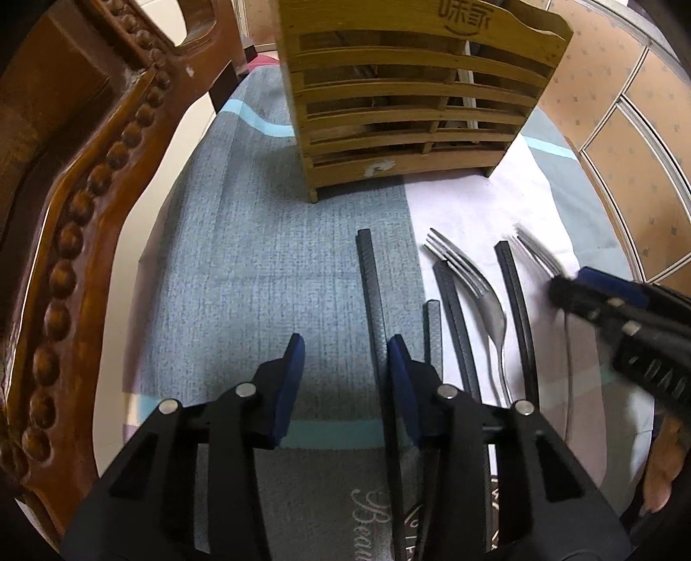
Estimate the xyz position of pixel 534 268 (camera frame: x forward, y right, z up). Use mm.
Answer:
(137, 118, 4)

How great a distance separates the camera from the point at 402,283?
0.135m

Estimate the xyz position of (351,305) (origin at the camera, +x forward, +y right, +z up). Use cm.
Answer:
(13.1, 0.3, -1.5)

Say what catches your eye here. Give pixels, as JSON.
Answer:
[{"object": "slatted bamboo utensil holder", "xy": [414, 98]}]

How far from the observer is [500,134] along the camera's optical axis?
0.444ft

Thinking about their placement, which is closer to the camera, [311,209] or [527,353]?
[527,353]

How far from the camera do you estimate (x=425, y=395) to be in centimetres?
7.1

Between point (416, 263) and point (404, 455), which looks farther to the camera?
point (416, 263)

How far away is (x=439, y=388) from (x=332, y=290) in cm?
7.7

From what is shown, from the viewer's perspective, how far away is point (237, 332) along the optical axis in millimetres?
122

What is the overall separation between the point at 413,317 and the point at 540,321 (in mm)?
80

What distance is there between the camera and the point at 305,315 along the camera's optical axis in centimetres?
12.9

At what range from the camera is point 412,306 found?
0.130 metres

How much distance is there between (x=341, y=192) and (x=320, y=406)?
4.77 inches

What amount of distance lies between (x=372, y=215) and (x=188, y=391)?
5.45 inches

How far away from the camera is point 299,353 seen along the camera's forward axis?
101mm

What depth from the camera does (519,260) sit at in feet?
0.459

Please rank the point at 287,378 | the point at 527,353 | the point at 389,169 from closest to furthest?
the point at 287,378 → the point at 527,353 → the point at 389,169
